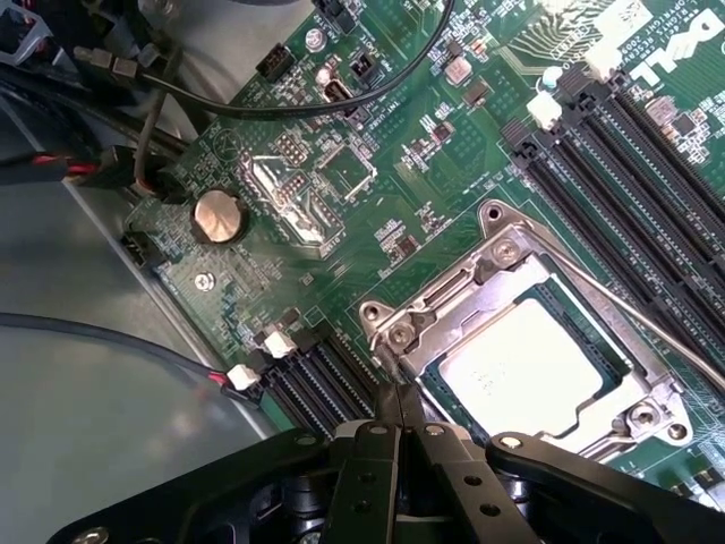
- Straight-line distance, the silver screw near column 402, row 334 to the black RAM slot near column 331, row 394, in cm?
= 3.8
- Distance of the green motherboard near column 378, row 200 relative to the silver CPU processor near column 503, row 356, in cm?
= 6.9
